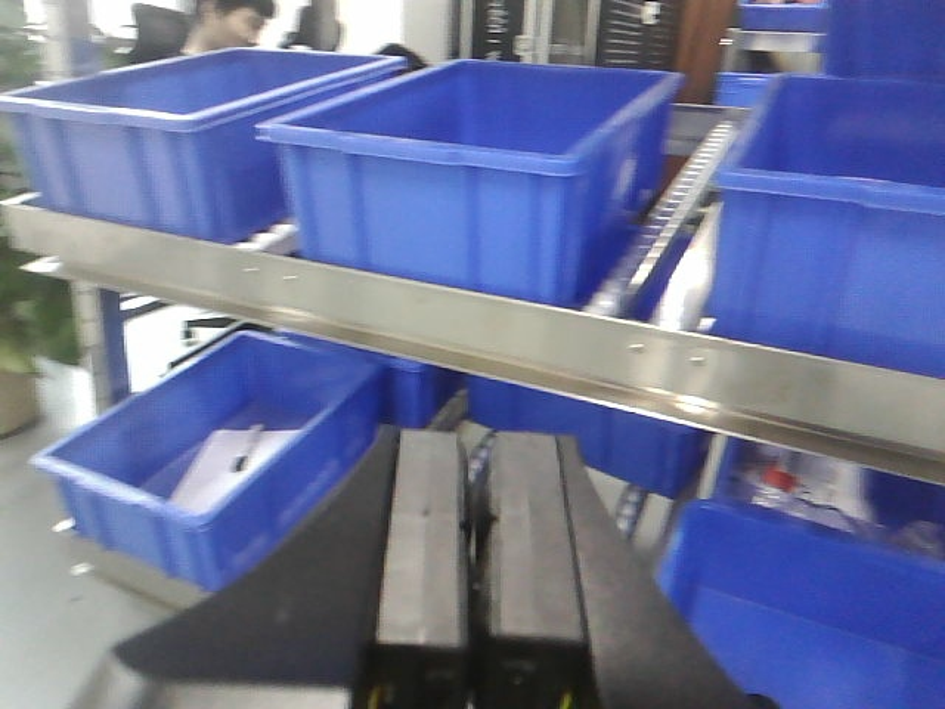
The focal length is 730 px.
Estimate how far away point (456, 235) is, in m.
0.768
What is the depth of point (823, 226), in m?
0.610
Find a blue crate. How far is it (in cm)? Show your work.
Pixel: (115, 471)
Edges: (94, 541), (378, 369)
Apparent size = sqrt((378 - 94)^2 + (541 - 369)^2) = 332 px
Actual size: about 57.6 cm
Depth = focal length * actual size / apparent size = 730 * 57.6 / 332 = 126.7 cm
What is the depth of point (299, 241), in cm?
89.8
